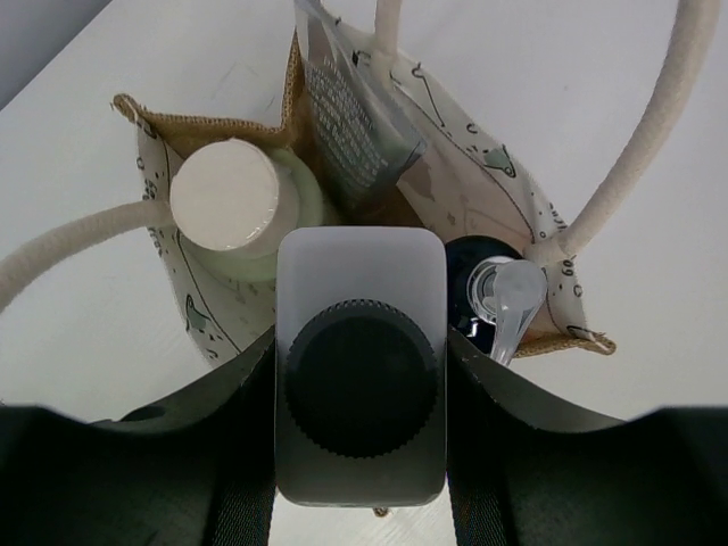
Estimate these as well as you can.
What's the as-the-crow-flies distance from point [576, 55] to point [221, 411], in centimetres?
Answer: Around 38.2 centimetres, point to point.
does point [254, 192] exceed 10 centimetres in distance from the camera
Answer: Yep
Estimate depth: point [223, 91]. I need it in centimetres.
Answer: Close to 33.7 centimetres.
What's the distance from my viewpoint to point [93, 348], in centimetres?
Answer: The depth is 33.0 centimetres.
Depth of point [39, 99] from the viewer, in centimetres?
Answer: The camera is 33.4 centimetres from point [39, 99].
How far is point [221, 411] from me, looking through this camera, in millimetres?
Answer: Looks like 77 millimetres.
